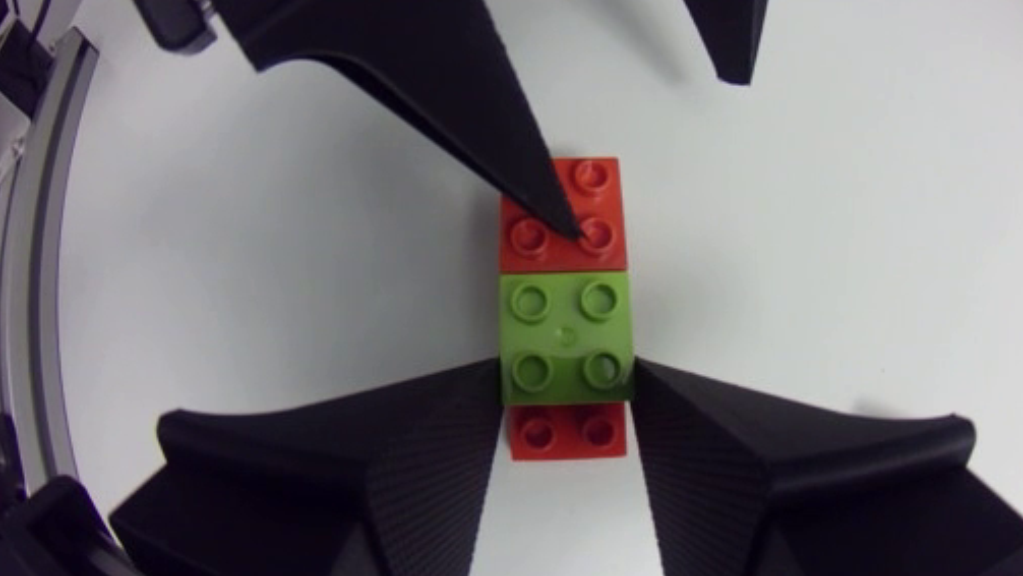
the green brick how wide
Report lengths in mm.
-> 29mm
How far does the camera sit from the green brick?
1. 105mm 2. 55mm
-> 1. 105mm
